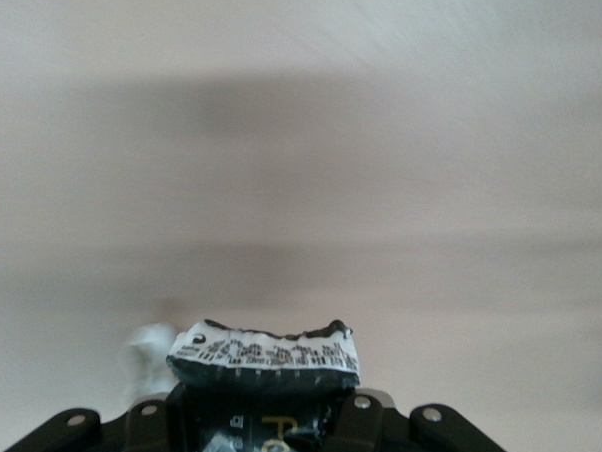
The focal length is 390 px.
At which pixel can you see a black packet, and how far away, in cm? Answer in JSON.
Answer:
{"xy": [266, 358], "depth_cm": 11.4}

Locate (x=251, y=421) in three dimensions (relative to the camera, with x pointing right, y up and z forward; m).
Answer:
(-0.014, -0.056, 0.110)

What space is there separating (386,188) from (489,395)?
0.18m

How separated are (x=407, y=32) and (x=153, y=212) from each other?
0.18 metres

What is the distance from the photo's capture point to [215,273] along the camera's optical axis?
26.0 centimetres

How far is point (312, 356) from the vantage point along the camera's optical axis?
0.379 ft

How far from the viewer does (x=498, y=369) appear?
0.905 ft

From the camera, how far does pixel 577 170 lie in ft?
0.71

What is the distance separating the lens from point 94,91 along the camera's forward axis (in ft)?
0.71

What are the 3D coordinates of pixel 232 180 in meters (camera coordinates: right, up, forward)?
(-0.041, 0.027, 0.233)

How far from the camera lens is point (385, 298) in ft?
0.85

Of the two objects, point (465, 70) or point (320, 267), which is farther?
point (320, 267)

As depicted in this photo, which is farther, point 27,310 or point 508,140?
point 27,310

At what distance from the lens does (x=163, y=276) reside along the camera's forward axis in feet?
0.86

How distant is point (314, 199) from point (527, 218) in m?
0.13

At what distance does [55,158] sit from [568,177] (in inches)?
11.92

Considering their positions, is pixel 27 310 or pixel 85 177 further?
pixel 27 310

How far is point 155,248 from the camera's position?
0.836 ft
